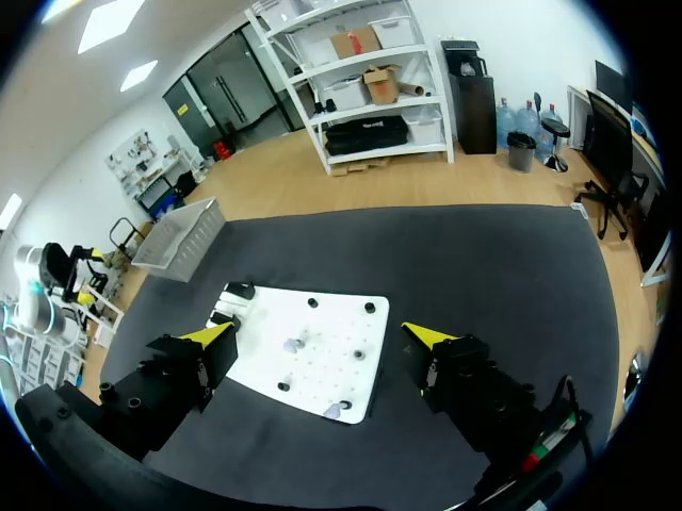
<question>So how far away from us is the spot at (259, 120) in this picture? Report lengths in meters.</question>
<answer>3.59</answer>
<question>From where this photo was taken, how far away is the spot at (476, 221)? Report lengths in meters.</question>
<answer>0.30</answer>
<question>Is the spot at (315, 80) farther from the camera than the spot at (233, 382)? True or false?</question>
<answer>True.</answer>
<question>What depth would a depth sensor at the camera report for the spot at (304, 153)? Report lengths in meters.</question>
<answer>2.70</answer>
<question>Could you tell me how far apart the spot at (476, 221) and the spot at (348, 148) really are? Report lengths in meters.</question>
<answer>1.84</answer>
